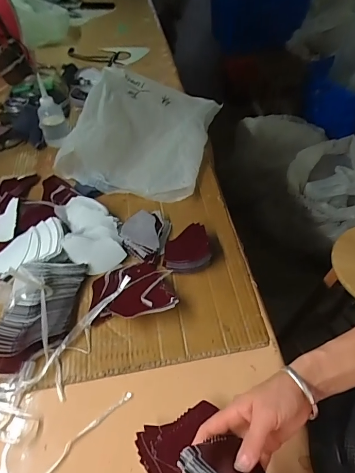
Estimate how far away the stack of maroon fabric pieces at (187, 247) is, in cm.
66.1
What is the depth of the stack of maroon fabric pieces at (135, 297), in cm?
59.7
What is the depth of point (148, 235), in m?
0.667
